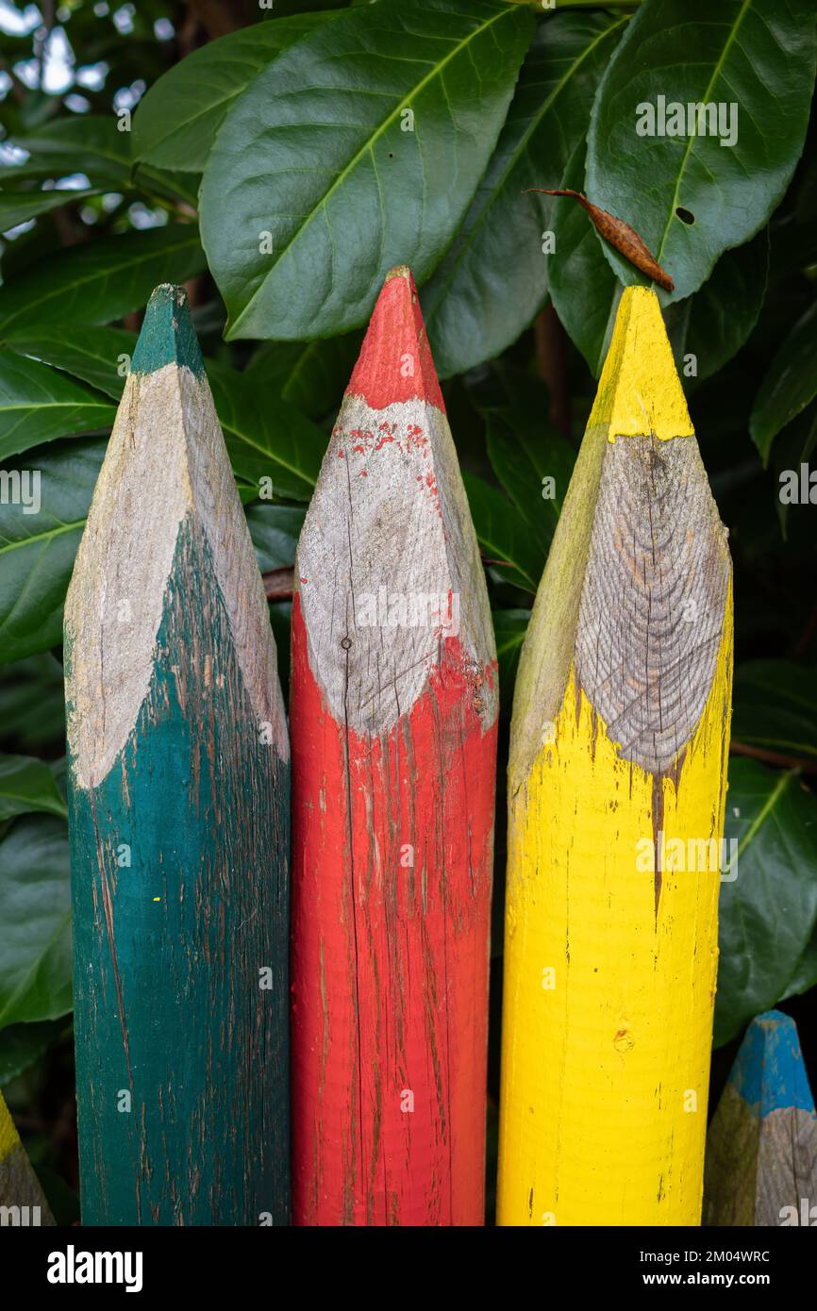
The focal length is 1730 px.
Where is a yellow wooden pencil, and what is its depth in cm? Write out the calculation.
Location: (615, 819)
Endpoints: (595, 1219), (648, 294)
Apparent span = √((648 − 595)² + (1219 − 294)²) = 927 px
Real span ≈ 33.2 cm
Depth = focal length × real span / apparent span = 1730 × 33.2 / 927 = 62.0 cm
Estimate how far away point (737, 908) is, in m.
0.730
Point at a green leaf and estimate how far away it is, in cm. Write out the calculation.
Location: (498, 205)
Endpoints: (449, 375), (585, 16)
Apparent span = √((585 − 449)² + (375 − 16)²) = 384 px
Real span ≈ 16.7 cm
Depth = focal length × real span / apparent span = 1730 × 16.7 / 384 = 75.2 cm
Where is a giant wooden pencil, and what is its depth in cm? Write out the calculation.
Location: (390, 805)
Endpoints: (390, 1219), (403, 268)
Apparent span = √((403 − 390)² + (1219 − 268)²) = 951 px
Real span ≈ 34.1 cm
Depth = focal length × real span / apparent span = 1730 × 34.1 / 951 = 62.0 cm
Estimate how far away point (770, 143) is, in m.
0.664
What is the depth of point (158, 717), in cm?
59.0
